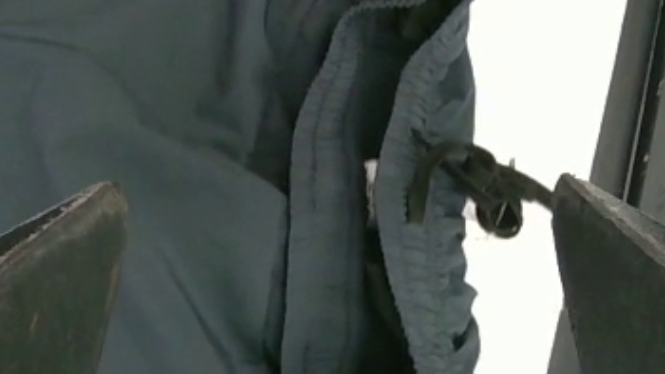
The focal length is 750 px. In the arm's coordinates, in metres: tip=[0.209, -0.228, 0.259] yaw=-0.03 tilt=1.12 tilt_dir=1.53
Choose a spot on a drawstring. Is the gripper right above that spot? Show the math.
Drawstring: pixel (496, 188)
Spot straight below the gripper: (339, 255)
Gap right in the image ≈ 0.080 m
Gap up in the image ≈ 0.033 m
Image right, in the arm's axes = (cos(yaw), sin(yaw)) = (cos(-0.03), sin(-0.03)) = (1.000, -0.030)
Image up, in the arm's axes = (-sin(yaw), cos(yaw)) = (0.030, 1.000)
Move = gap right * image right + gap up * image up = 0.080 * (1.000, -0.030) + 0.033 * (0.030, 1.000) = (0.081, 0.031) m
Goal = tip + move = (0.209, -0.228) + (0.081, 0.031) = (0.290, -0.197) m
Length of the move = sqrt(0.081^2 + 0.031^2) = 0.087 m
Lined up (within 0.02 m)? 0.087 >= 0.02, so no
